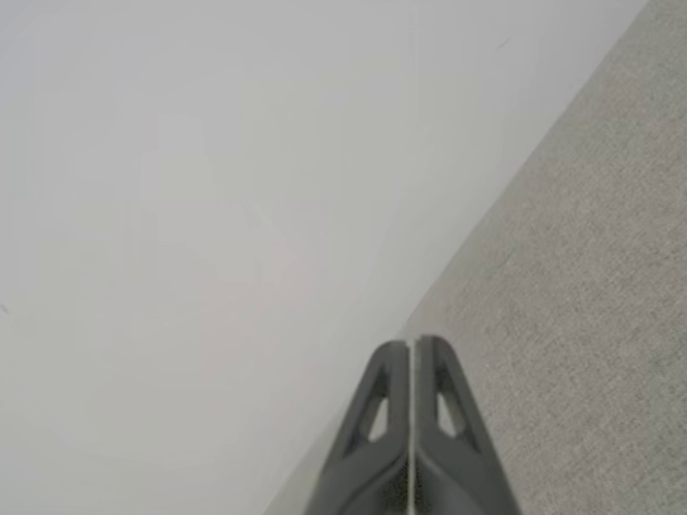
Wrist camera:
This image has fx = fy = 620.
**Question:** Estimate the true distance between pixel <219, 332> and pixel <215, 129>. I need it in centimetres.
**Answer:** 24.0 centimetres

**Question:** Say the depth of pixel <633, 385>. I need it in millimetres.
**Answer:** 221 millimetres

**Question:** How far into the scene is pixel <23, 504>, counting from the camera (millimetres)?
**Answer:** 880 millimetres

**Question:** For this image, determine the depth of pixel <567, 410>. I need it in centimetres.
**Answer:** 24.7 centimetres

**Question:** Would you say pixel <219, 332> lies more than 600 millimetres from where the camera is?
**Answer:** Yes

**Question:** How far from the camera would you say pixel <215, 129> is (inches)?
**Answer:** 23.4 inches

